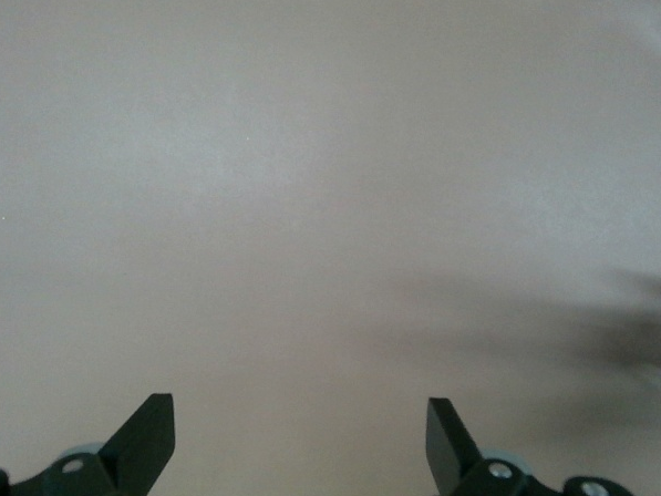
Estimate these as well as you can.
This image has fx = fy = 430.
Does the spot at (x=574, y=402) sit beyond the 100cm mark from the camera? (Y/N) N
